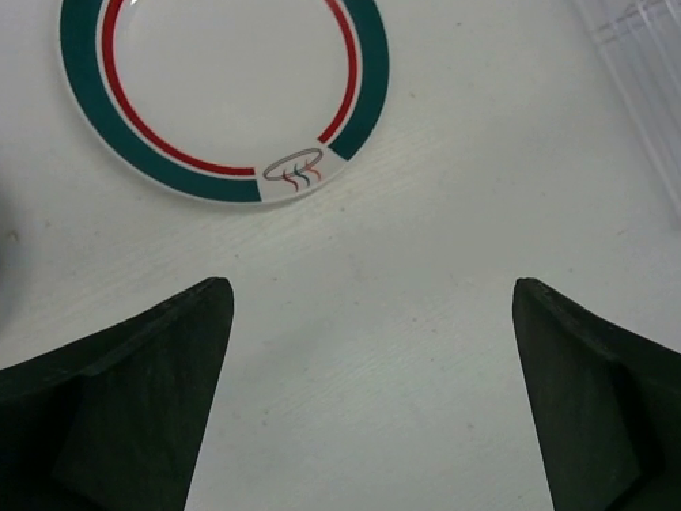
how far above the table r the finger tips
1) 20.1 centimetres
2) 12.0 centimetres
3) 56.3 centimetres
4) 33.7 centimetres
1
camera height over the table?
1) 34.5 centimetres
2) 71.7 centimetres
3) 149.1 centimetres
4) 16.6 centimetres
1
